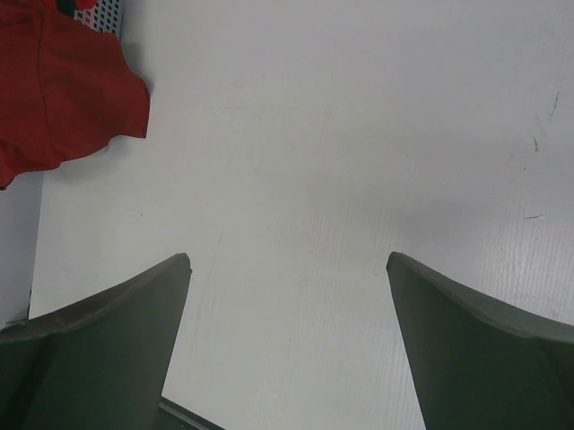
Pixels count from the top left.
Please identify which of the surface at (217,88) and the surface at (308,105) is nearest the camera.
It's the surface at (308,105).

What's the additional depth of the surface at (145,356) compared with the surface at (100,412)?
0.8 inches more distance.

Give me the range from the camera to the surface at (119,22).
Depth: 22.6 inches.

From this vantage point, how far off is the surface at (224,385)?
18.9 inches or so.

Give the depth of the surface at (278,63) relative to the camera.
Depth: 17.8 inches.

